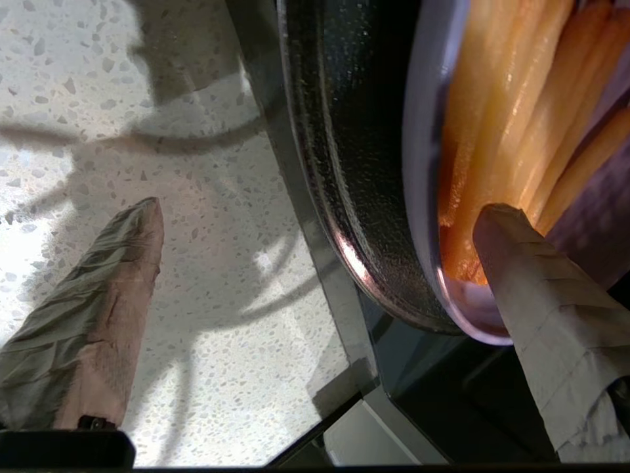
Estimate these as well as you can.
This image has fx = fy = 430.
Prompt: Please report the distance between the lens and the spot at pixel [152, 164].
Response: 16.5 cm.

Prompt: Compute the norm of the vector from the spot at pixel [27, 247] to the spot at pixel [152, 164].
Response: 5.6 cm.

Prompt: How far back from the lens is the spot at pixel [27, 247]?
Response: 15.1 cm.

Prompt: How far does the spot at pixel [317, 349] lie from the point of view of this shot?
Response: 27.2 cm.

